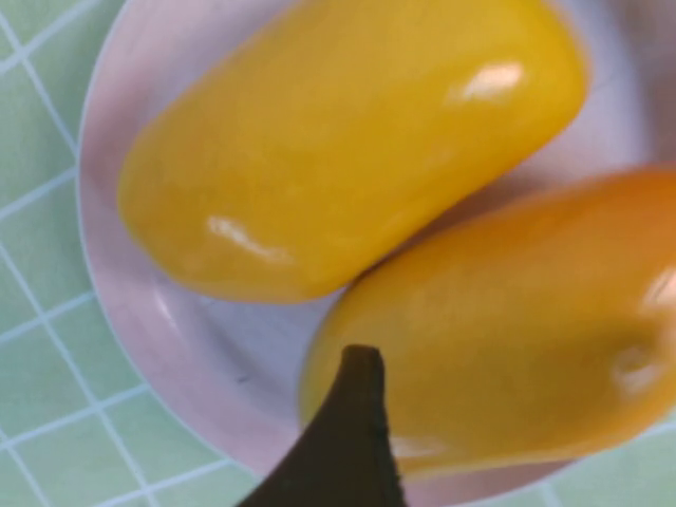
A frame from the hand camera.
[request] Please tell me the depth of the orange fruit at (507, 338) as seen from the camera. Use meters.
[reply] Estimated at 0.152 meters.
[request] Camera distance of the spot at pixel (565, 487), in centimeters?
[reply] The camera is 22.4 centimeters from the spot at pixel (565, 487).
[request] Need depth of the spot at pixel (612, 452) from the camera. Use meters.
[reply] 0.217 meters or so.
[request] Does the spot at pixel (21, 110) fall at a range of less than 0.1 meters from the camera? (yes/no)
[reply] no
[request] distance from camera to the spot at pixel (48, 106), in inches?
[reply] 8.8 inches from the camera.
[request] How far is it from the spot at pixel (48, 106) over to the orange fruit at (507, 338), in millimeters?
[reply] Somewhere around 172 millimeters.
